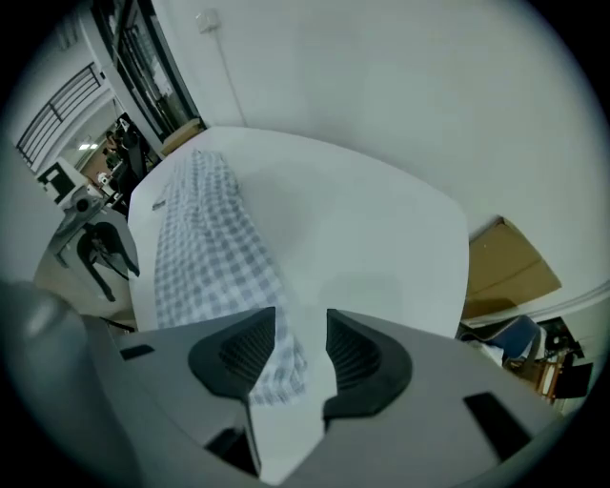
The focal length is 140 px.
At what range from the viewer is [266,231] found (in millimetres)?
219

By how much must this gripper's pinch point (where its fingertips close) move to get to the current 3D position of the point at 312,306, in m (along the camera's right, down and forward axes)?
(0.019, 0.023, 0.051)

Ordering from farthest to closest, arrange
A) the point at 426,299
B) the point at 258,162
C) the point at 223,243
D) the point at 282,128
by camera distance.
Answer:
1. the point at 282,128
2. the point at 258,162
3. the point at 223,243
4. the point at 426,299

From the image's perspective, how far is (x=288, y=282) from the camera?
0.175m

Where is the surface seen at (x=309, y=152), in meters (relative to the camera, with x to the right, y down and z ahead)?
(0.018, -0.213, 0.319)

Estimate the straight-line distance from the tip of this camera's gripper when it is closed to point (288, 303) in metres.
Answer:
0.060

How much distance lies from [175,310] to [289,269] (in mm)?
177

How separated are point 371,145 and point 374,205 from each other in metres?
0.268

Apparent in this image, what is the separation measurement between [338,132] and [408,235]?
14.77 inches

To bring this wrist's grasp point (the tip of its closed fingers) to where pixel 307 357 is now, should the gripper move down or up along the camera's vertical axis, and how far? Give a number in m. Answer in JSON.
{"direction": "down", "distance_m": 0.074}

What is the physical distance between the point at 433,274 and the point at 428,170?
0.336 metres

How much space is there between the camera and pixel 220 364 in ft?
0.137

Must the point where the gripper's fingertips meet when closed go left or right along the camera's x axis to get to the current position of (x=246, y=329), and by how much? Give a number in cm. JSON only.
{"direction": "left", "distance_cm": 2.5}

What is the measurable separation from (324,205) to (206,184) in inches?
10.74

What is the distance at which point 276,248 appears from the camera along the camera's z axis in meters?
0.201

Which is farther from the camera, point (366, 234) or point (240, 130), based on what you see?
point (240, 130)

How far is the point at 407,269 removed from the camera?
163 millimetres

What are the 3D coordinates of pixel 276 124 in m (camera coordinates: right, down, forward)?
(-0.096, -0.445, 0.460)

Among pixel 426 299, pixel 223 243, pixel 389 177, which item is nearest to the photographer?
pixel 426 299

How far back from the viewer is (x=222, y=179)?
0.290m

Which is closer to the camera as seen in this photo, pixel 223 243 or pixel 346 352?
pixel 346 352

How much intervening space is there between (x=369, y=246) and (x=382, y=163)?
0.223 m

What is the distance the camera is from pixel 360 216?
0.694ft

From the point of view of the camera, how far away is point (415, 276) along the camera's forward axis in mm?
156

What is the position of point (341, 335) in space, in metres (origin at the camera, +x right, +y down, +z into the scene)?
(0.026, 0.063, 0.084)

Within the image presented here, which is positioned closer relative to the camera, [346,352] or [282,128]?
[346,352]

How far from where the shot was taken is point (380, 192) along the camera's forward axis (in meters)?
0.233
